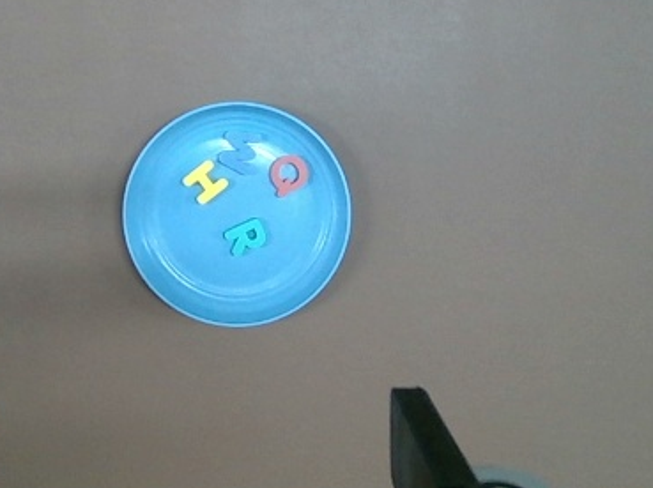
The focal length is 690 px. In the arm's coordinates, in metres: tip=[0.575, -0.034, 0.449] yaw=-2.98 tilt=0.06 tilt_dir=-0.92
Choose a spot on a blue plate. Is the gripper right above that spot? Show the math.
Blue plate: at (238, 195)
Going straight down, the gripper lands at: (232, 183)
Offset right in the picture ≈ 0.004 m
Offset up in the picture ≈ -0.011 m
Picture right, in the arm's axes = (cos(yaw), sin(yaw)) = (cos(-2.98), sin(-2.98)) = (-0.987, -0.161)
Picture up, in the arm's axes = (-sin(yaw), cos(yaw)) = (0.161, -0.987)
Move = offset right × picture right + offset up × picture up = 0.004 × (-0.987, -0.161) + (-0.011) × (0.161, -0.987) = (-0.006, 0.010) m
Target = tip + move = (0.575, -0.034) + (-0.006, 0.010) = (0.569, -0.024) m
Distance to move = √((-0.006)² + 0.010²) = 0.012 m
Lined up (within 0.02 m)? 0.012 < 0.02, so yes
